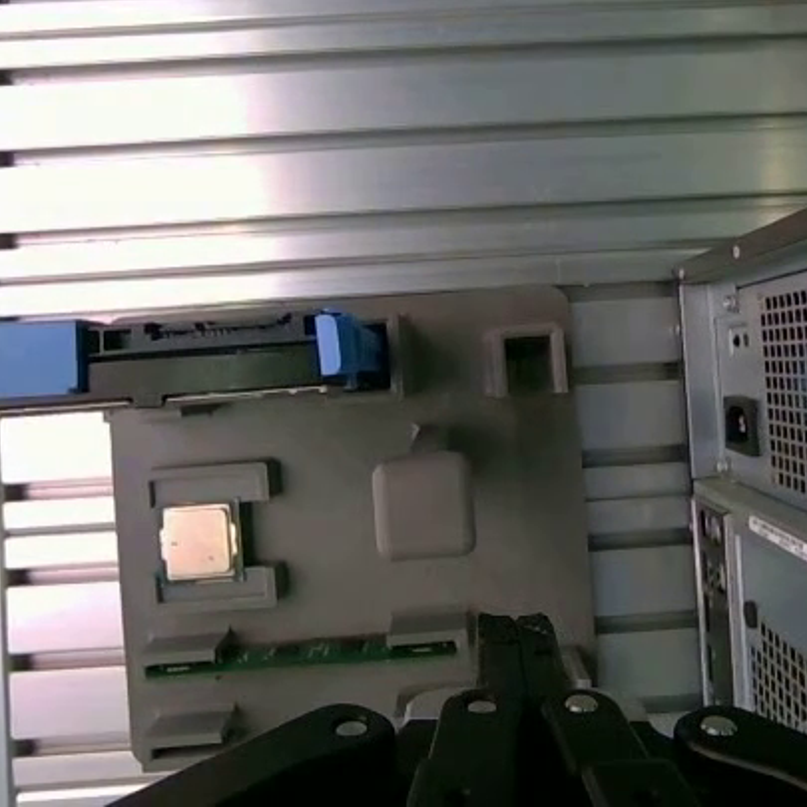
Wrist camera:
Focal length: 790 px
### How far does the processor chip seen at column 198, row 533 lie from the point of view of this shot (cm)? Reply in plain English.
The processor chip seen at column 198, row 533 sits 34.9 cm from the camera.

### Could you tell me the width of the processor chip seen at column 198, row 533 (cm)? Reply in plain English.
The processor chip seen at column 198, row 533 has a width of 3.3 cm.

